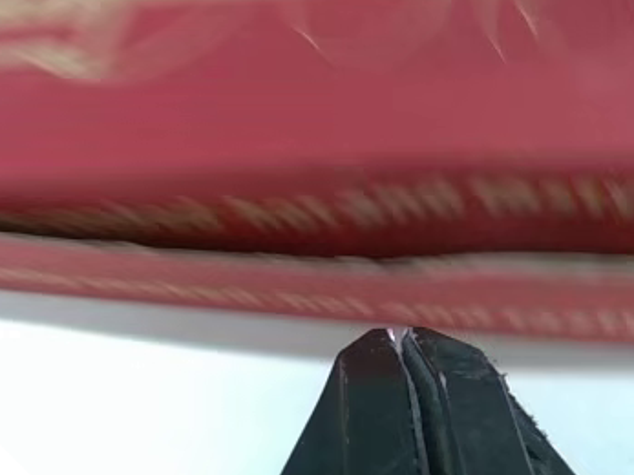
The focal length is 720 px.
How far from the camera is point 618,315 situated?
0.459ft

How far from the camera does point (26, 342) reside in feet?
0.63

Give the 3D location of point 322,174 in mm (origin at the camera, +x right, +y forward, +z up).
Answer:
(1, 127, 11)

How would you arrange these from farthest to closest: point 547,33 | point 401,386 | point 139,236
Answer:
point 139,236, point 547,33, point 401,386

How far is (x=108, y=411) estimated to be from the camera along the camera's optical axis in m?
0.18

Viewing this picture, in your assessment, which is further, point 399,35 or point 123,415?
point 123,415

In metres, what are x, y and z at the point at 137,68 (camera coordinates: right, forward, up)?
(-0.037, 0.153, 0.035)

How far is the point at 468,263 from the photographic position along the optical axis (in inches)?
5.35

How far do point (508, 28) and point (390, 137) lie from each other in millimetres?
31

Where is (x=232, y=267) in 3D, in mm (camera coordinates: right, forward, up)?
(-18, 153, -7)

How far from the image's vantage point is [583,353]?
0.17 metres

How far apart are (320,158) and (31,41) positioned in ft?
0.28

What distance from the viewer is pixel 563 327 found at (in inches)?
5.94

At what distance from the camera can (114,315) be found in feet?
0.63

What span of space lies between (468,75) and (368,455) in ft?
0.27

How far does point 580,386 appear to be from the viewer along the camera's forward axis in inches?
6.37

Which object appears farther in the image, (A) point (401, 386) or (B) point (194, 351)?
(B) point (194, 351)

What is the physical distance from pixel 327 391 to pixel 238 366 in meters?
0.10

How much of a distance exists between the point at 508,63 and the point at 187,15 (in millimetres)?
72

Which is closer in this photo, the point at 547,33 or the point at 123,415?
the point at 547,33

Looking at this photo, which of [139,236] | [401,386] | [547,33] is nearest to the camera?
[401,386]

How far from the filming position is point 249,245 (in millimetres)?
155
